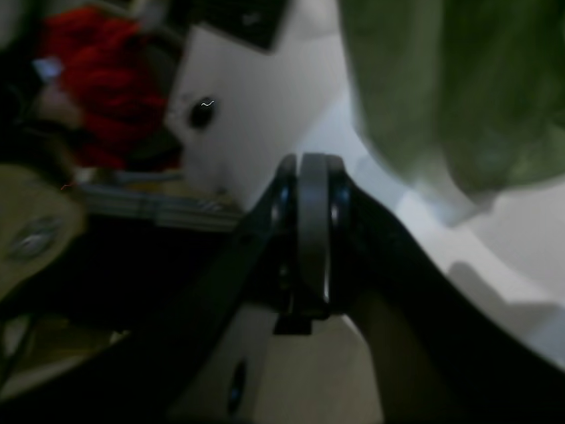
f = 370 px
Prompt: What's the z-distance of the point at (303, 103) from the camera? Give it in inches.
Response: It's 24.0 inches away.

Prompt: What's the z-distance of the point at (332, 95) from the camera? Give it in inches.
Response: It's 22.0 inches away.

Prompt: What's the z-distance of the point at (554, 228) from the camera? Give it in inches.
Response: It's 12.2 inches away.

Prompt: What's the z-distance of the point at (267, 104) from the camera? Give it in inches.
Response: It's 27.2 inches away.

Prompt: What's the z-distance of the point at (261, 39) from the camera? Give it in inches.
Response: It's 29.0 inches away.

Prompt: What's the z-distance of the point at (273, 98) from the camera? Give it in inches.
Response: It's 26.7 inches away.

